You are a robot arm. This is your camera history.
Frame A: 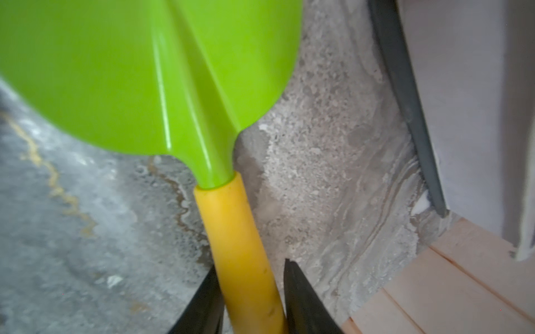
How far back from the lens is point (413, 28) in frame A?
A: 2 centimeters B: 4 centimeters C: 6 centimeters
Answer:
C
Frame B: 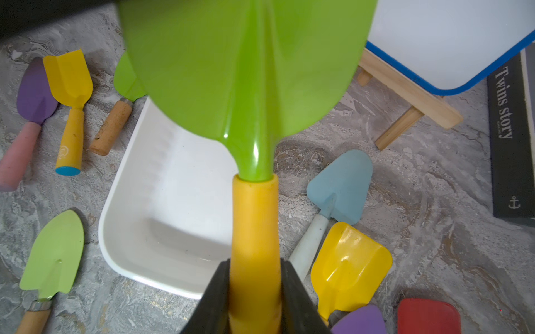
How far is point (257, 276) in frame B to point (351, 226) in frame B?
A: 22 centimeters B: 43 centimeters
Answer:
A
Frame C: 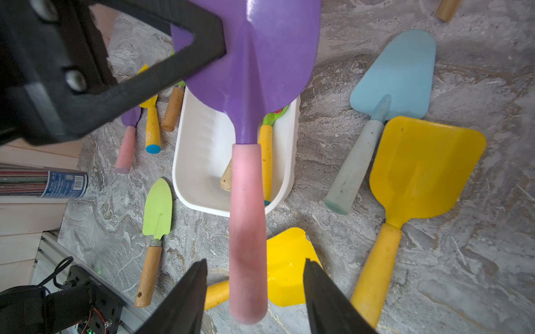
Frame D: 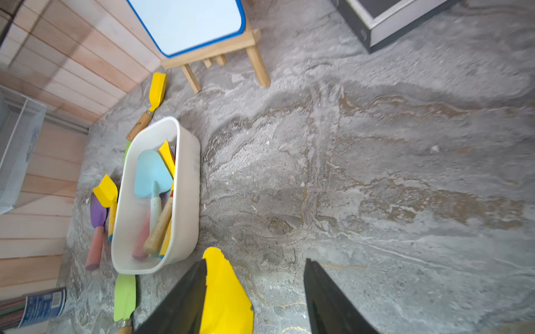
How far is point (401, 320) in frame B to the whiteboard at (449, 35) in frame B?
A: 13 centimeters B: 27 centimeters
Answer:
B
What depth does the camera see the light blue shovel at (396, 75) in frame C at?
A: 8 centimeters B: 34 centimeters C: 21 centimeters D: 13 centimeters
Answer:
C
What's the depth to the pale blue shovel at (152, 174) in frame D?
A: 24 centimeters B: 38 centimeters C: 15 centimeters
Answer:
B
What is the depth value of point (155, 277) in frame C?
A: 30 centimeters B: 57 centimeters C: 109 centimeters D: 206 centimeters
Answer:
A
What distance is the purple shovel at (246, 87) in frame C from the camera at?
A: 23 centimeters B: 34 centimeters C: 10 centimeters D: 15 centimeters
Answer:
C
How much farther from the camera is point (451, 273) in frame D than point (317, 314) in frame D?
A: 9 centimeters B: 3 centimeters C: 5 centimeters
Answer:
A
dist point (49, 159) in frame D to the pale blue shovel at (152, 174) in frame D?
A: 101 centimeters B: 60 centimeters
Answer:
B
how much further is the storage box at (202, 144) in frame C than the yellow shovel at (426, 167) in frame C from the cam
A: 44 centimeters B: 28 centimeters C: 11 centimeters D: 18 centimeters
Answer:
C
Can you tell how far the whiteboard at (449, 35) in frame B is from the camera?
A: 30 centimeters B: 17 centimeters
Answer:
B
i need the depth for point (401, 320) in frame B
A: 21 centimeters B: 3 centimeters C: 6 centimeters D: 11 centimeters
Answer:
A
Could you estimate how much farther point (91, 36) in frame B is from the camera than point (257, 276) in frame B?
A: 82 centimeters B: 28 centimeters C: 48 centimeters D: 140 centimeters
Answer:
B
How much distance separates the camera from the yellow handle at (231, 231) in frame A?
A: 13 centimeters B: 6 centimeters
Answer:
B
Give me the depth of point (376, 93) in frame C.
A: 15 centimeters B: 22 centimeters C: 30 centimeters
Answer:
B
